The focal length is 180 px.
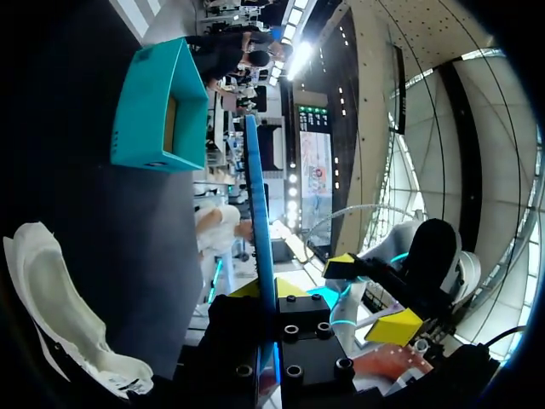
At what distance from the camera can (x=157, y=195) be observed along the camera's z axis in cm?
49.2

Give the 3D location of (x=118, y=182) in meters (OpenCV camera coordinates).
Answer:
(-0.335, -0.057, 0.290)

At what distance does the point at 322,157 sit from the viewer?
23.462 feet

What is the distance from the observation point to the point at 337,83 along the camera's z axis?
618.7 cm

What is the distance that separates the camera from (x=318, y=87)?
21.686ft

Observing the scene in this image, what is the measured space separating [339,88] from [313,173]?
4.12 meters

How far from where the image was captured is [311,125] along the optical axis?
7020 millimetres

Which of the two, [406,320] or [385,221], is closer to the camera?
[406,320]

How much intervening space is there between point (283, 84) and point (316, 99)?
1633 mm

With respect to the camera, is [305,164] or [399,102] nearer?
[399,102]

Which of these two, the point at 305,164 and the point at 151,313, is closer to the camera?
the point at 151,313

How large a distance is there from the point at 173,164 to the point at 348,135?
743.4 centimetres

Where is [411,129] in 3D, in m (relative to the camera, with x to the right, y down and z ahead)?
(4.713, -2.635, 4.215)

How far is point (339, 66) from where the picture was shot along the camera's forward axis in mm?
5437

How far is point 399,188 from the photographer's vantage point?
515.9cm

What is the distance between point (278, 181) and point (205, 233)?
6.40m

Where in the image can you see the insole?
(259, 239)

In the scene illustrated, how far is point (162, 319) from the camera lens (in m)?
0.40
